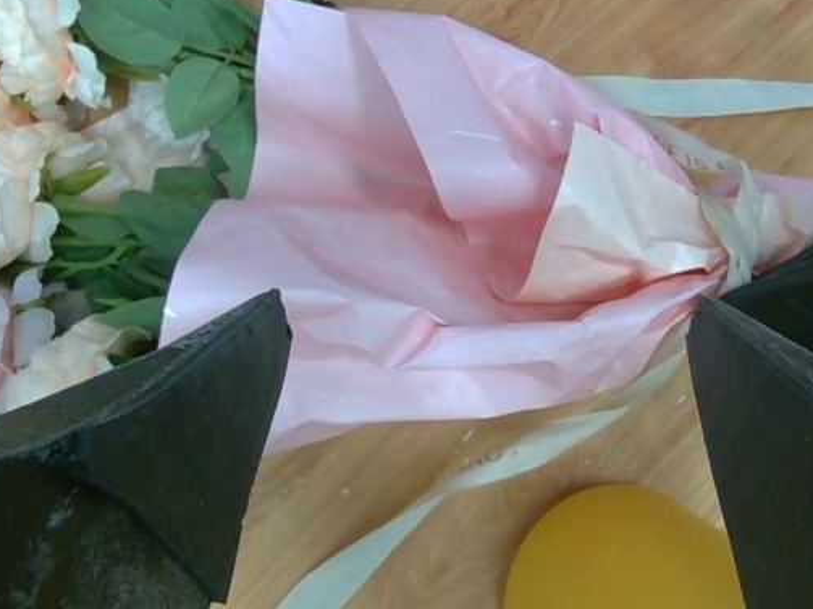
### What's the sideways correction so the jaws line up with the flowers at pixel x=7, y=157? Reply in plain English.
I need to move sideways to line up with the flowers at pixel x=7, y=157, and the move is 8.2 in left.

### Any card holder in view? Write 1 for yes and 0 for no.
0

